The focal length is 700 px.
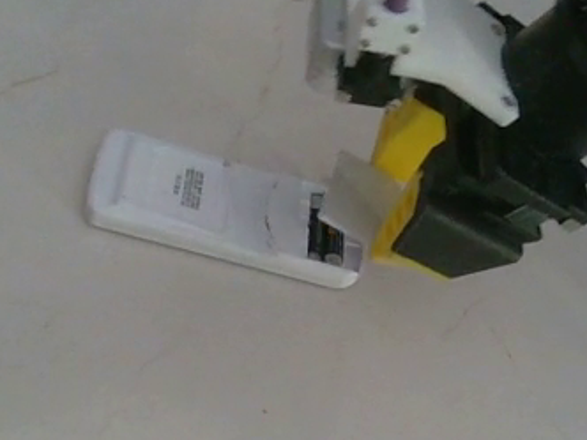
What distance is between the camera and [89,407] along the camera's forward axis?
0.284 metres

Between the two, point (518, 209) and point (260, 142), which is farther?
point (260, 142)

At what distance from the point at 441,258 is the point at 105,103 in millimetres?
195

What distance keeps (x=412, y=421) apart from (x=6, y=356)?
0.193 meters

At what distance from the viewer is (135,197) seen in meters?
0.329

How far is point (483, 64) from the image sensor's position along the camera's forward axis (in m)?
0.267

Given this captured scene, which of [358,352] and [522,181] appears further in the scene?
[358,352]

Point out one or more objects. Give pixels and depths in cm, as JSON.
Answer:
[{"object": "remote control", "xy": [213, 209], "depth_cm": 34.3}]

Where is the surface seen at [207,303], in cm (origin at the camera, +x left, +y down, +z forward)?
(4.1, 4.0, 33.3)

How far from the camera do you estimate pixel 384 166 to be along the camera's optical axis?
351mm

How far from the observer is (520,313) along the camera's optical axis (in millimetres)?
410

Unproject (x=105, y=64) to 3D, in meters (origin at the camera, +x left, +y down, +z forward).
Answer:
(0.103, -0.084, 0.389)

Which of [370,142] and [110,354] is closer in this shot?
[110,354]

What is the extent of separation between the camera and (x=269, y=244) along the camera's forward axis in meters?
0.345

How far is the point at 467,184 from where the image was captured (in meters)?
0.273

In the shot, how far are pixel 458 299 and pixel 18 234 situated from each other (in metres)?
0.238

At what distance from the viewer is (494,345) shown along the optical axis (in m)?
0.388
